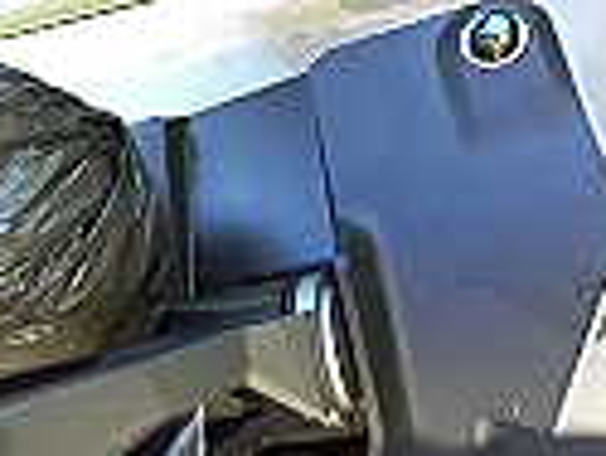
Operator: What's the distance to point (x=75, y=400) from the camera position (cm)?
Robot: approx. 16.2 centimeters
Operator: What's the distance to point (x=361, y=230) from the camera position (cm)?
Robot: approx. 40.8 centimeters
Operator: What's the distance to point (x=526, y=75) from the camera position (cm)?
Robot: approx. 39.7 centimeters
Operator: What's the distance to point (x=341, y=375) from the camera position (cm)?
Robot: approx. 34.1 centimeters
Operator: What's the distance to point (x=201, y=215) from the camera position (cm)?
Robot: approx. 52.6 centimeters
